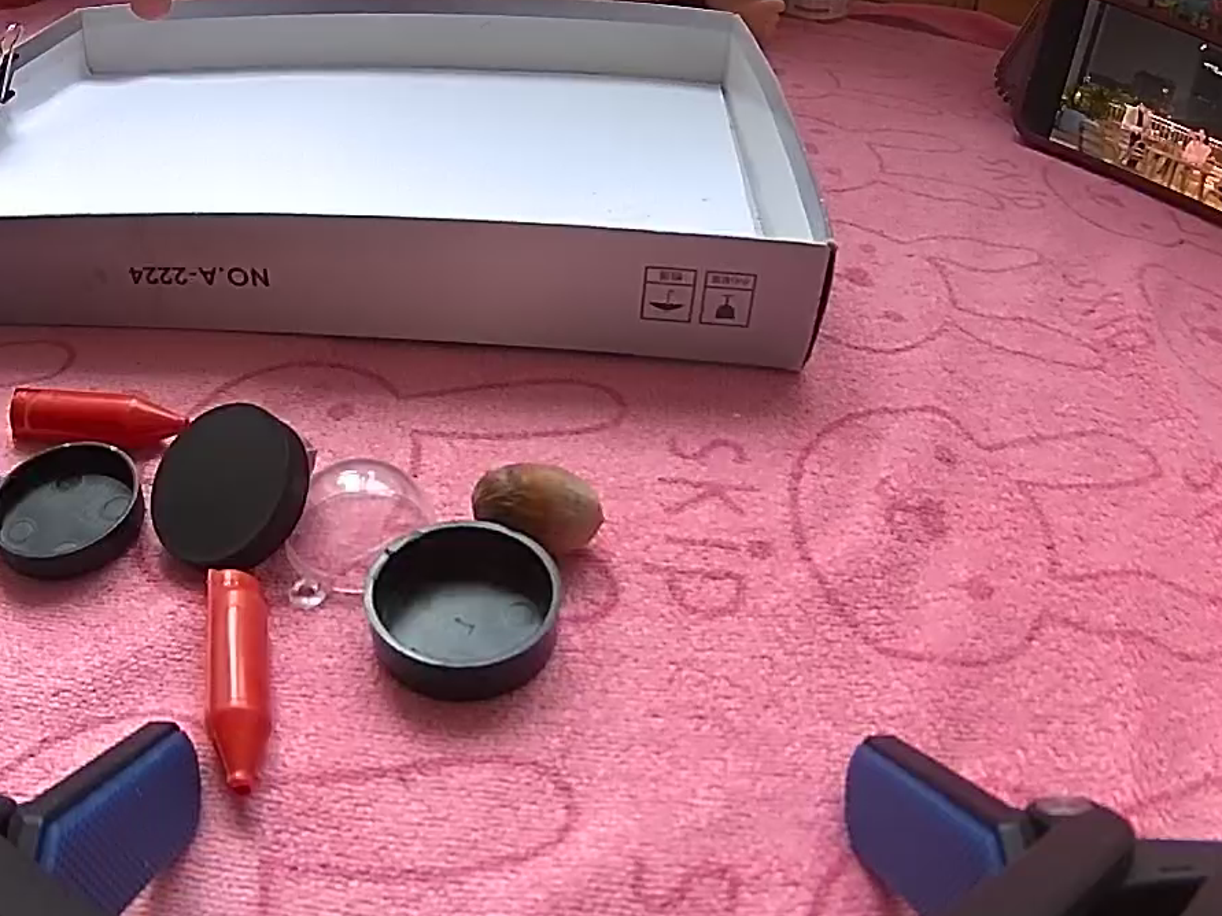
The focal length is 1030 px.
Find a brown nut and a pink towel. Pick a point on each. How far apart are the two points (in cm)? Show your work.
Brown nut: pixel (538, 505), depth ≈ 18.9 cm
Pink towel: pixel (1022, 587), depth ≈ 19.2 cm
Difference across the image ≈ 10.0 cm
Depth difference = 19.2 - 18.9 = 0.3 cm
Straight-line distance = √(difference across the image² + depth difference²) = √(10.0² + 0.3²) = 10.0 cm
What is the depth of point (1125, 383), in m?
0.25
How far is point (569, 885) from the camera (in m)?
0.14
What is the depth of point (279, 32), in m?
0.41
